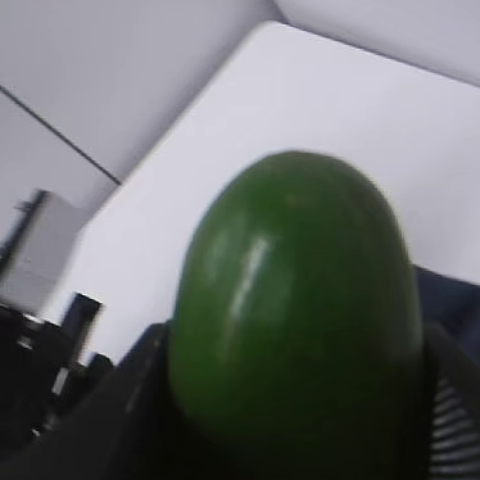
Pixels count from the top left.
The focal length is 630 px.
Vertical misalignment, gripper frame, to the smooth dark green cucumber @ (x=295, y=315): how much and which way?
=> 2.6 cm up relative to the gripper axis.
